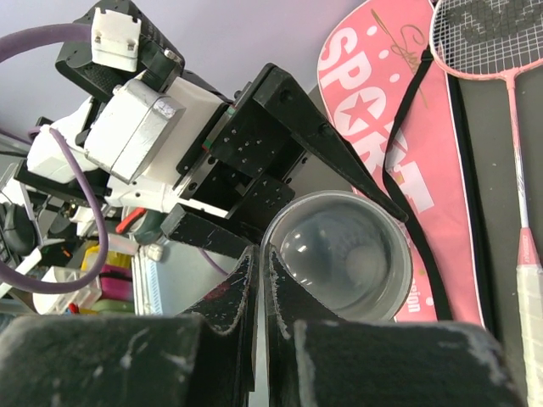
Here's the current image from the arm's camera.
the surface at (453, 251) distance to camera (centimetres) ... 43.1
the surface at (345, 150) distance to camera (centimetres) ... 19.8
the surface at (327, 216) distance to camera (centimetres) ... 15.5
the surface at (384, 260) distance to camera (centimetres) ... 15.1
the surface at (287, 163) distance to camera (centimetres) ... 24.5
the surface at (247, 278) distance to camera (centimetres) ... 10.2
